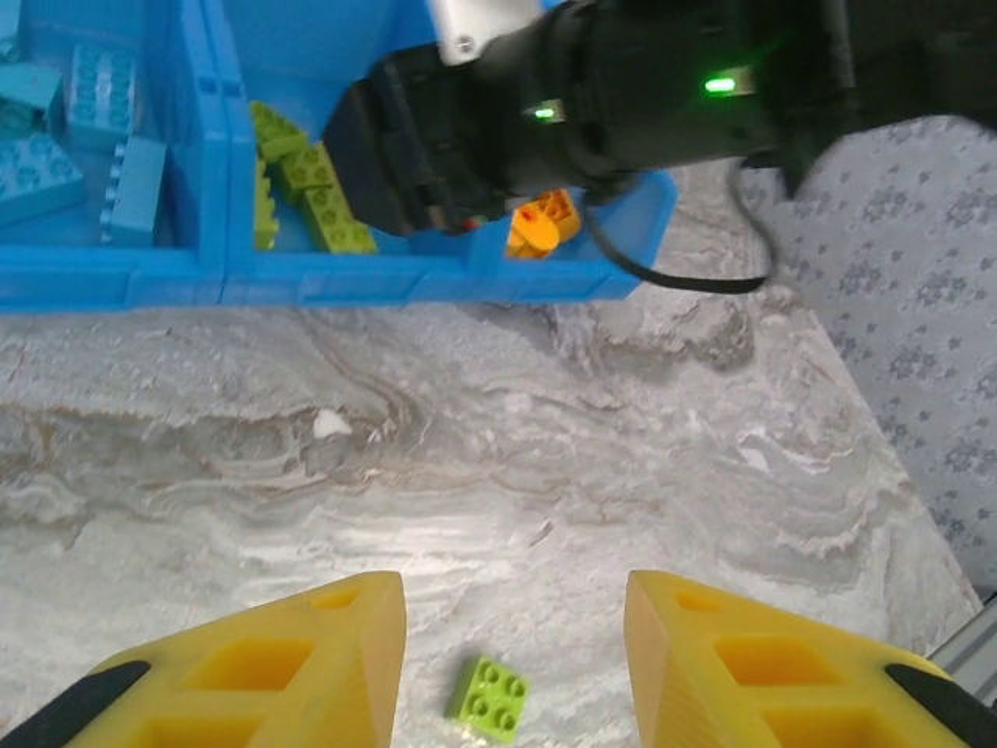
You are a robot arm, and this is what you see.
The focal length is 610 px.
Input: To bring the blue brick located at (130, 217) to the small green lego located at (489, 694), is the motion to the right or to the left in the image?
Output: Right.
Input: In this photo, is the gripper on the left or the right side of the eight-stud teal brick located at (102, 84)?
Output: Right.
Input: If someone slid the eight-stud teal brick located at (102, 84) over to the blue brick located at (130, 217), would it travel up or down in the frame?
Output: Down.
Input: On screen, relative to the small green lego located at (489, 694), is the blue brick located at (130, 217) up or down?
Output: Up.
